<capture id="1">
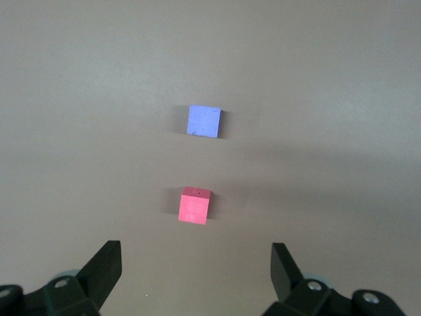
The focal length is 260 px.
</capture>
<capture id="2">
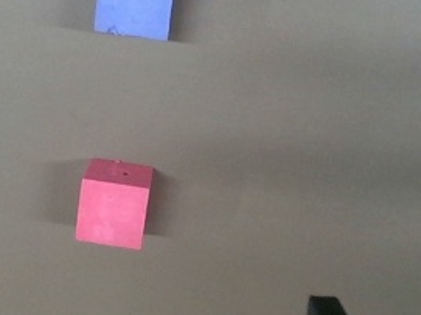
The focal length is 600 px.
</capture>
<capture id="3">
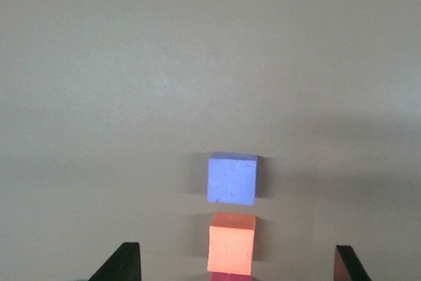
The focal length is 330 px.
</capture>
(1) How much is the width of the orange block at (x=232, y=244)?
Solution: about 60 mm
